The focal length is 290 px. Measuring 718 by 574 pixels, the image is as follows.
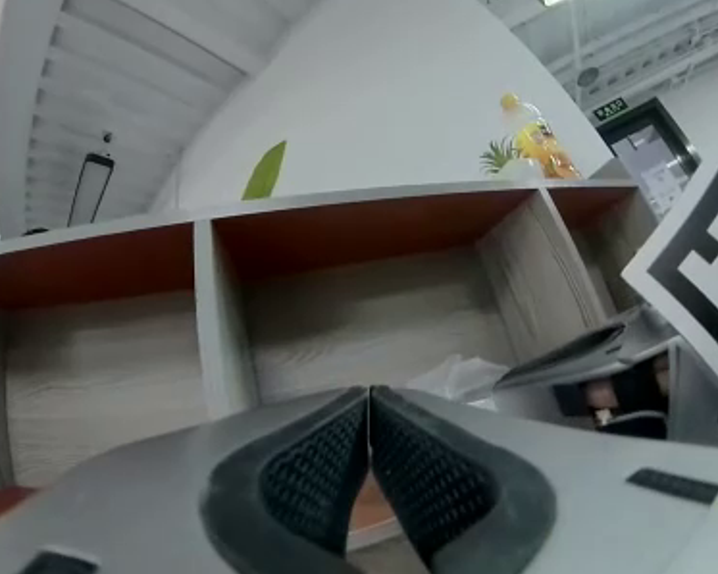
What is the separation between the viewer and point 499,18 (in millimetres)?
1148

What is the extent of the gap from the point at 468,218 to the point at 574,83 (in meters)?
2.57

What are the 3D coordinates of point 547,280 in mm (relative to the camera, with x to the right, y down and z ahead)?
(195, -3, 271)

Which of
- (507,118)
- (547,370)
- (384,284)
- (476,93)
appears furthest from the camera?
(476,93)

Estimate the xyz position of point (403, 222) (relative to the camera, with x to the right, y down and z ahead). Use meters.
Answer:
(0.041, -0.059, 0.262)

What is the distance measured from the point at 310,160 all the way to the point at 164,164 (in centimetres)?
166.5

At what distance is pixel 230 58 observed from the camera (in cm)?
111.2

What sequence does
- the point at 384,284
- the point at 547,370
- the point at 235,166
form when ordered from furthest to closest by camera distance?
the point at 235,166 > the point at 384,284 > the point at 547,370

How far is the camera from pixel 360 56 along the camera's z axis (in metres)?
0.85

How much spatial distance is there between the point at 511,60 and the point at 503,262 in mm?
609

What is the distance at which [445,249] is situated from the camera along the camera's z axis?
368 millimetres

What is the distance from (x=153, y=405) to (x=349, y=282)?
0.776ft

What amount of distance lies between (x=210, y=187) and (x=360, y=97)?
3.331 feet

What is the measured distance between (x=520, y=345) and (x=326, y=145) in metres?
0.86

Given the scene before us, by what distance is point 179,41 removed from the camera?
3.524 ft

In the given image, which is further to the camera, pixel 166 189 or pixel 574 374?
pixel 166 189

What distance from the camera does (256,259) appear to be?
0.26 m

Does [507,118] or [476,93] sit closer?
[507,118]

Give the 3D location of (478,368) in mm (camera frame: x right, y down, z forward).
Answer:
(83, 59, 196)

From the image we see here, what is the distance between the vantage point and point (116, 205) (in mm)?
2043

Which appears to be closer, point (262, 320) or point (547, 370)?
point (547, 370)

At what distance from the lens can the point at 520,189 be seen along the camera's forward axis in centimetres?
25.2

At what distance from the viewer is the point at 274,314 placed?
0.30 meters
